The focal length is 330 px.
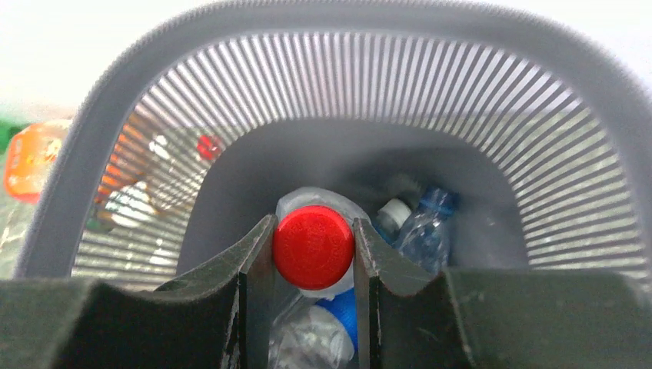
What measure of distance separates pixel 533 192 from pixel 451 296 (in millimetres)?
200

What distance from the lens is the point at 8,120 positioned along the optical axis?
18.79 inches

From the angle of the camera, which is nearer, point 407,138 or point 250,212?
point 407,138

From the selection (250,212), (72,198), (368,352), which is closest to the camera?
(368,352)

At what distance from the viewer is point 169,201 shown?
419mm

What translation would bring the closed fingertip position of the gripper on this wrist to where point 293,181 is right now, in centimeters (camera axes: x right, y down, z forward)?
(-3.1, -2.0, 17.0)

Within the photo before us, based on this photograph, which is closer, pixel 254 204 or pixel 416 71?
pixel 416 71

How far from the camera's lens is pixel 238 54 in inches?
7.35

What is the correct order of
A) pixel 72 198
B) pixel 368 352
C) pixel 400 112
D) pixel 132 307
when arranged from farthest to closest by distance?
1. pixel 400 112
2. pixel 72 198
3. pixel 368 352
4. pixel 132 307

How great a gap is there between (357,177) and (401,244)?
3.20 inches

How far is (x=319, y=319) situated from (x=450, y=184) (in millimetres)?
155

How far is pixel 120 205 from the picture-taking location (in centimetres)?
40.1

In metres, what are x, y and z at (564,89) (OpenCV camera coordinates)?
(0.110, -0.044, 0.156)

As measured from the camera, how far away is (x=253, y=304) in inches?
3.60

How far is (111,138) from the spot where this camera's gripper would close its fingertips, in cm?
10.6

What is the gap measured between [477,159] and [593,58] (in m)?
0.107

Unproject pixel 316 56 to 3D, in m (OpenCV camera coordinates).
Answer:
(-0.009, -0.074, 0.196)

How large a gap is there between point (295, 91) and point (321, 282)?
0.472 ft

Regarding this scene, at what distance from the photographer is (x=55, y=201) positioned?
0.443 feet

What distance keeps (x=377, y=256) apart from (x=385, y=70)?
137 mm

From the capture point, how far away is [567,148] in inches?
6.61

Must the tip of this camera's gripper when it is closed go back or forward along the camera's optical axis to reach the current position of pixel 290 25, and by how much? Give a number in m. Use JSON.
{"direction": "forward", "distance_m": 0.027}

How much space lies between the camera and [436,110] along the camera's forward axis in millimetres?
219

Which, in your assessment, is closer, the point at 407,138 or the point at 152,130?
the point at 152,130

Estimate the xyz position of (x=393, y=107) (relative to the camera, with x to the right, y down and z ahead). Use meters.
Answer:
(0.042, -0.052, 0.227)

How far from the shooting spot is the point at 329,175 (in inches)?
12.83

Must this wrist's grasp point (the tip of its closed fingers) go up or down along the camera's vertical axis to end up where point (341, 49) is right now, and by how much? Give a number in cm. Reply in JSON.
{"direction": "up", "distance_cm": 9.5}
